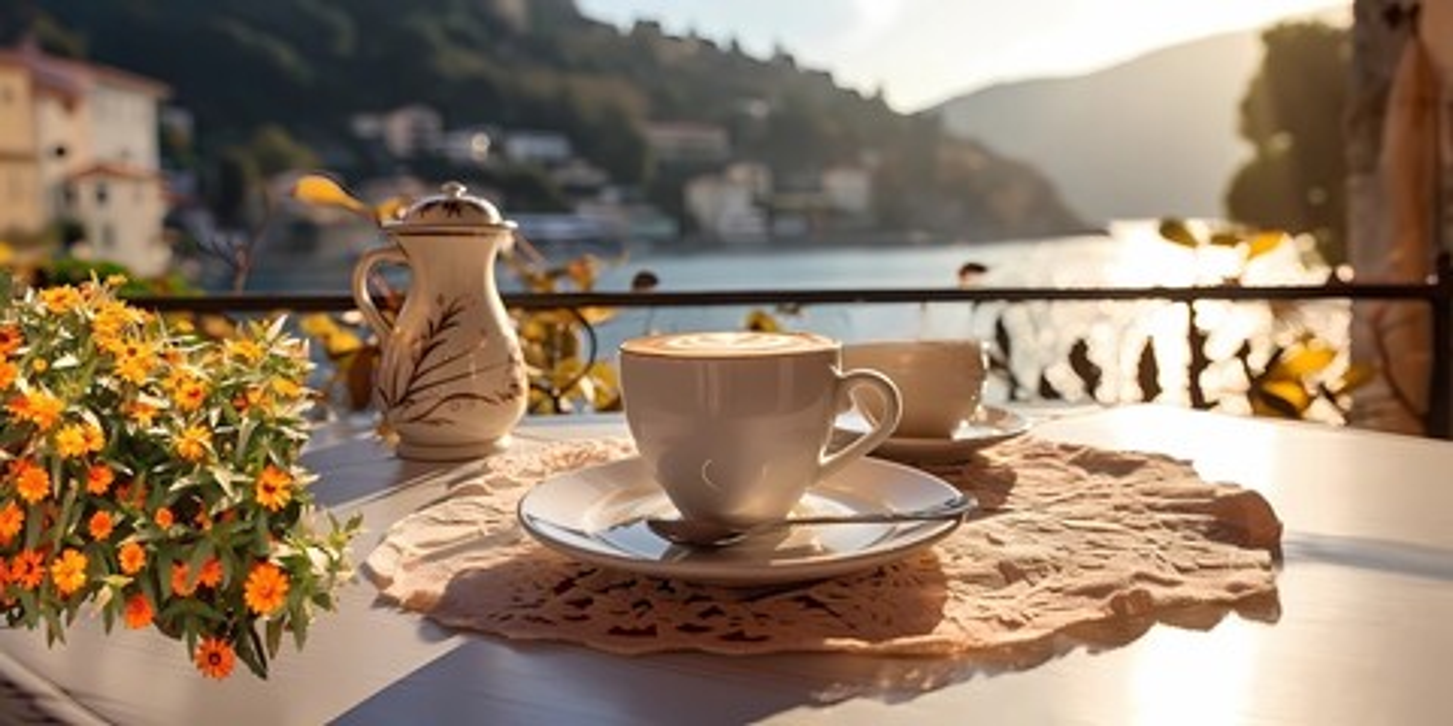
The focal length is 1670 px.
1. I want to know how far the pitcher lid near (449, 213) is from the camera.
32.7 inches.
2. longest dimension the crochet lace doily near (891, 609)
12.9 inches.
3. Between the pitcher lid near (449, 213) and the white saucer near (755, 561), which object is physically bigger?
The white saucer.
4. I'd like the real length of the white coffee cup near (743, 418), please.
3.9 inches.
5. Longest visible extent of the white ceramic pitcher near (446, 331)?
5.3 inches.
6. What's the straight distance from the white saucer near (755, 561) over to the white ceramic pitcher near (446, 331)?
11.4 inches.
